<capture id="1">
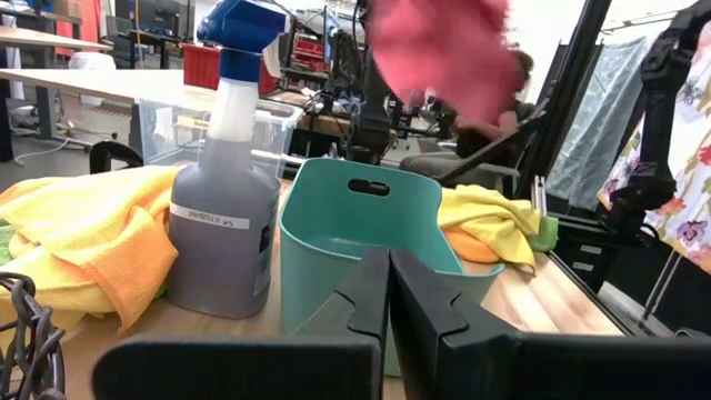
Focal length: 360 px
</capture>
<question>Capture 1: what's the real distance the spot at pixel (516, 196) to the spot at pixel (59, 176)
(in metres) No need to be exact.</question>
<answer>around 3.1 m</answer>
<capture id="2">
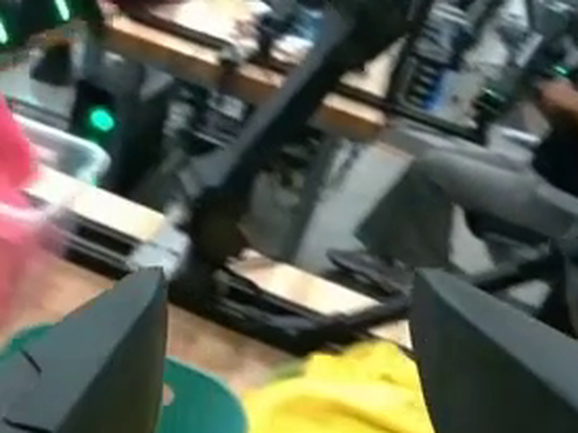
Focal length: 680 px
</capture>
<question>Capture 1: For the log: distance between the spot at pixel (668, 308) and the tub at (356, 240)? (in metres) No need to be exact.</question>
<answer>around 2.5 m</answer>
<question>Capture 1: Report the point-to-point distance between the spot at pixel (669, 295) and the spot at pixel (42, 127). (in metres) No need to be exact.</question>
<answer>around 4.8 m</answer>
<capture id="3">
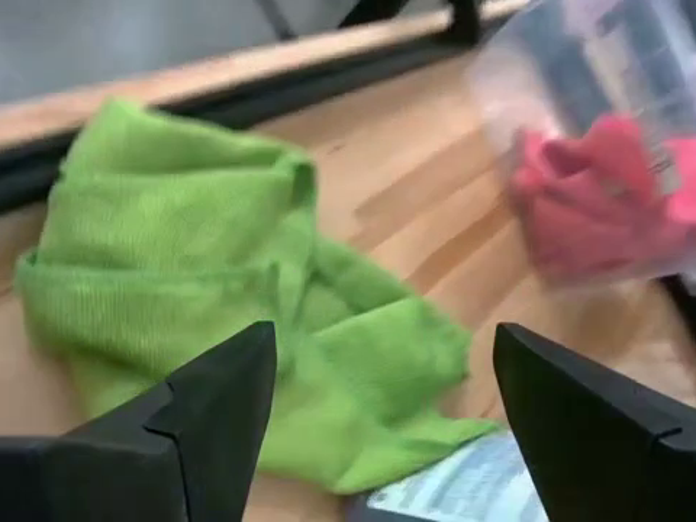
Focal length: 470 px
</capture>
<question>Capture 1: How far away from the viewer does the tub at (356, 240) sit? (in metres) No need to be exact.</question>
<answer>around 0.5 m</answer>
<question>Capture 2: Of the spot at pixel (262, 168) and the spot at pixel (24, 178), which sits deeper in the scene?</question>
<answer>the spot at pixel (262, 168)</answer>
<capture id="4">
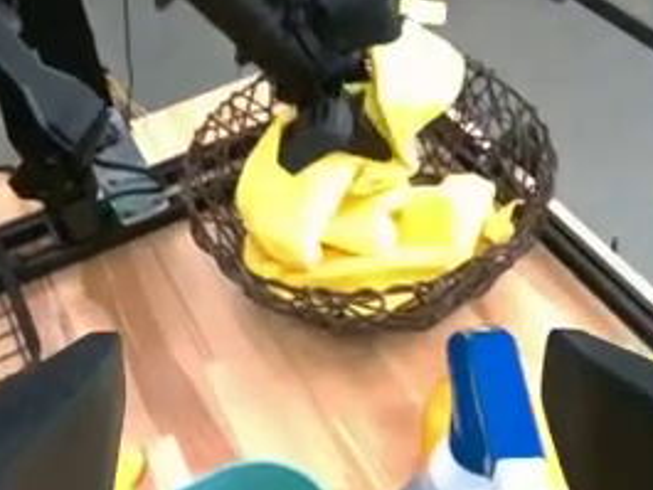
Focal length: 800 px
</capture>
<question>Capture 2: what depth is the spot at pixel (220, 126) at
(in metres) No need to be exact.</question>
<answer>around 2.7 m</answer>
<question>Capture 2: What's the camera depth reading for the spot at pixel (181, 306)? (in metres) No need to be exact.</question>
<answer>around 0.8 m</answer>
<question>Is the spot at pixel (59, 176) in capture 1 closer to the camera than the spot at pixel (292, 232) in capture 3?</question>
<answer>nope</answer>
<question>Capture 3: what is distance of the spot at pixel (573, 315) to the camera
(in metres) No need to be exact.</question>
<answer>around 0.4 m</answer>
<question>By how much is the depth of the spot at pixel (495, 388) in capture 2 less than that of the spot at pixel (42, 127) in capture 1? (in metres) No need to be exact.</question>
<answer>3.0 m</answer>
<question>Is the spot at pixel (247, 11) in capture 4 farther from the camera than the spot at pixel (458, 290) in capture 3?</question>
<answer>yep</answer>
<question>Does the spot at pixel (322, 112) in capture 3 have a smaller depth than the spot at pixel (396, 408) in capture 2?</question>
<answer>yep</answer>
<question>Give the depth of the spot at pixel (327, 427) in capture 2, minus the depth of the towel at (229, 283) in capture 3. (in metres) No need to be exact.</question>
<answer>0.4 m</answer>
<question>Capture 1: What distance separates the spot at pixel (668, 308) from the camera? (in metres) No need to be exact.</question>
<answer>around 2.1 m</answer>
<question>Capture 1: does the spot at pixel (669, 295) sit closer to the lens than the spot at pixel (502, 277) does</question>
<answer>nope</answer>
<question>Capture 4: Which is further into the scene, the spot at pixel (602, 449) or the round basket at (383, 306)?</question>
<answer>the round basket at (383, 306)</answer>
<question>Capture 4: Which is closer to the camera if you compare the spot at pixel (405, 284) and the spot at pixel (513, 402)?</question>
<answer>the spot at pixel (513, 402)</answer>
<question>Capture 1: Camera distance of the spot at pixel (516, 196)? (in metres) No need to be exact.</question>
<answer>around 0.8 m</answer>
